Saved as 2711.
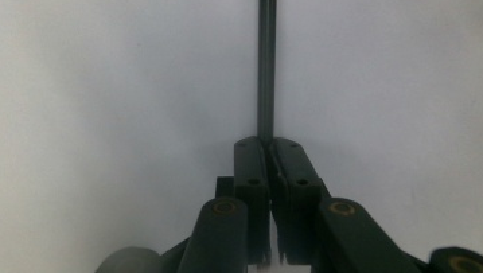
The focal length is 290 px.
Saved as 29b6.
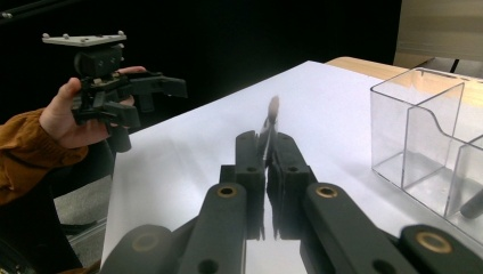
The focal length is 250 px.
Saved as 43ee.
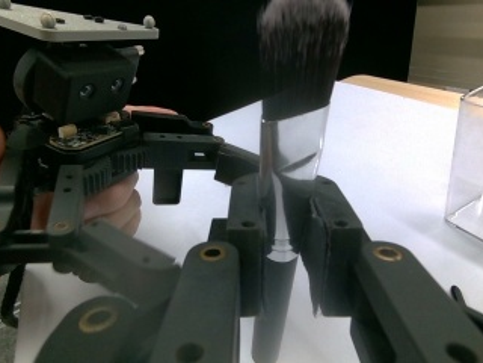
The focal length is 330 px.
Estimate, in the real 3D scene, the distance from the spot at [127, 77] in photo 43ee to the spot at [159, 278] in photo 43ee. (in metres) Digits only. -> 0.118
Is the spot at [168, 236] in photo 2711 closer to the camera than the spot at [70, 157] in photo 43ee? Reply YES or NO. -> YES
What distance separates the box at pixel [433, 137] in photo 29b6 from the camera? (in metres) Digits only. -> 0.187
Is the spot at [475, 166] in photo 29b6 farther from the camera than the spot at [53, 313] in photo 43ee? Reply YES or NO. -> NO
